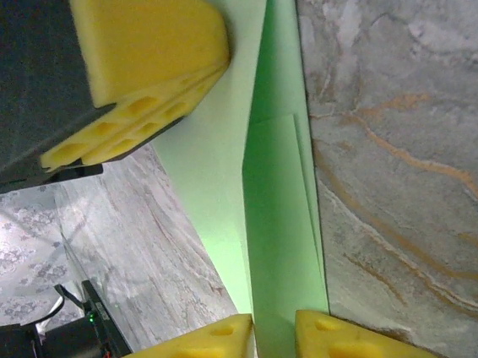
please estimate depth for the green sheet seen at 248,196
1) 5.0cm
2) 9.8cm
2
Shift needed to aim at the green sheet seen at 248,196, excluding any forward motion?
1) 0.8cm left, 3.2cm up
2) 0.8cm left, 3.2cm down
1
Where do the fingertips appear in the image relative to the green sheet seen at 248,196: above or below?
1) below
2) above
1
